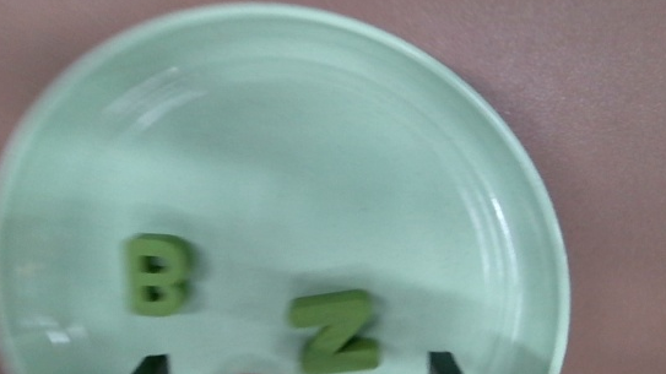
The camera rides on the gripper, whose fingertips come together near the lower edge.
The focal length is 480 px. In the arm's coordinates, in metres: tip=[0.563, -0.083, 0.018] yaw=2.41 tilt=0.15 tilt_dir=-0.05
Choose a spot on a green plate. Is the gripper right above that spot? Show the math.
Green plate: at (320, 158)
Where the gripper would land: (304, 347)
Gap right in the picture ≈ 0.007 m
Gap up in the picture ≈ 0.069 m
Picture right, in the arm's axes = (cos(yaw), sin(yaw)) = (cos(2.41), sin(2.41)) = (-0.744, 0.668)
Picture up, in the arm's axes = (-sin(yaw), cos(yaw)) = (-0.668, -0.744)
Move = gap right × picture right + gap up × picture up = 0.007 × (-0.744, 0.668) + 0.069 × (-0.668, -0.744) = (-0.051, -0.047) m
Target = tip + move = (0.563, -0.083) + (-0.051, -0.047) = (0.512, -0.130) m
Distance to move = √((-0.051)² + (-0.047)²) = 0.069 m
Lined up (within 0.02 m)? 0.069 ≥ 0.02, so no
